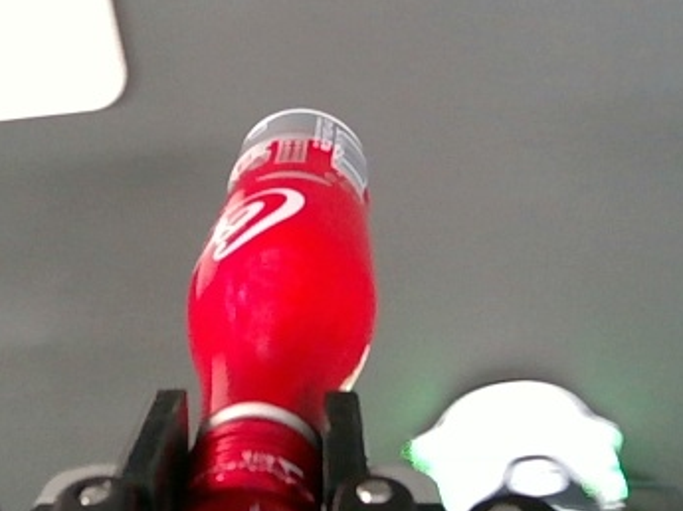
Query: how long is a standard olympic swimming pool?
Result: an olympic swimming pool is 50 metres long.
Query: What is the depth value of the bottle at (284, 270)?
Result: 166 millimeters.
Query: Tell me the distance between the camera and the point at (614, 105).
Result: 602 millimeters.
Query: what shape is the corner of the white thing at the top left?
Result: it's a rounded corner.
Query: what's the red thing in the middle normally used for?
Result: holding a drink
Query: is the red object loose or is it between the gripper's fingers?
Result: it's between the two black gripper fingers.
